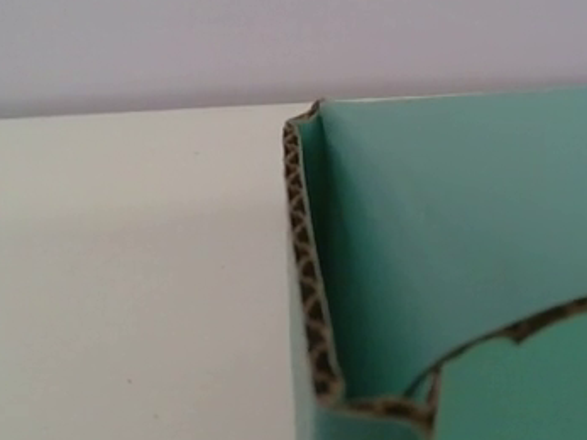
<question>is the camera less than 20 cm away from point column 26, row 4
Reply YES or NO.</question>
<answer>NO</answer>
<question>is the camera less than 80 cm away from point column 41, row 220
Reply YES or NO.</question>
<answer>YES</answer>
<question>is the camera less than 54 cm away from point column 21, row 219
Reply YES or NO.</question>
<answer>YES</answer>
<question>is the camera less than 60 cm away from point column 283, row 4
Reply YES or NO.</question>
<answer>YES</answer>
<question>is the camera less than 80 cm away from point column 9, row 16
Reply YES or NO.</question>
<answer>YES</answer>
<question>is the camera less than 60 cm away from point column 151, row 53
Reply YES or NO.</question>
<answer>YES</answer>
